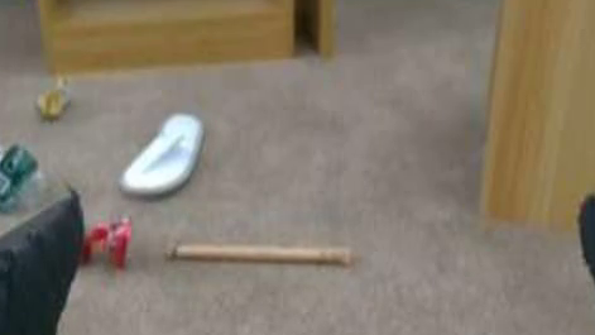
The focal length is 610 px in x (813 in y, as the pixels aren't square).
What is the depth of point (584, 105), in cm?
85.9
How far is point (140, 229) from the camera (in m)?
0.933
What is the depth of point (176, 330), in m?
0.765
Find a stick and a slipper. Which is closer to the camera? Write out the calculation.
Stick: pixel (188, 250), depth ≈ 87.4 cm
Slipper: pixel (167, 162), depth ≈ 102.9 cm
Comparison: 87.4 < 102.9
Closer to the camera: stick
